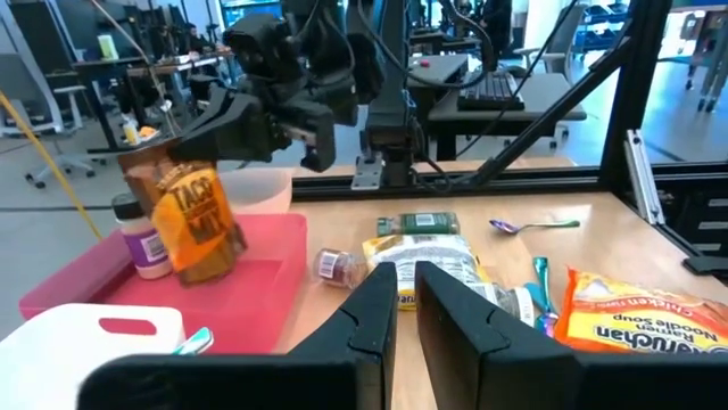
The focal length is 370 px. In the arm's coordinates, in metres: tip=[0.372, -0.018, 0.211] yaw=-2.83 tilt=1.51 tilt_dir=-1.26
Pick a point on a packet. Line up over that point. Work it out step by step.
Packet: pixel (196, 219)
Spot straight below the gripper: below the picture
Offset right in the picture ≈ -0.159 m
Offset up in the picture ≈ 0.189 m
Picture right, in the arm's axes = (cos(yaw), sin(yaw)) = (cos(-2.83), sin(-2.83)) = (-0.952, -0.307)
Picture up, in the arm's axes = (-sin(yaw), cos(yaw)) = (0.307, -0.952)
Move = offset right × picture right + offset up × picture up = -0.159 × (-0.952, -0.307) + 0.189 × (0.307, -0.952) = (0.209, -0.131) m
Target = tip + move = (0.372, -0.018) + (0.209, -0.131) = (0.581, -0.149) m
Length of the move = √(0.209² + (-0.131)²) = 0.247 m
Lined up before moving (within 0.02 m)? 0.247 ≥ 0.02, so no
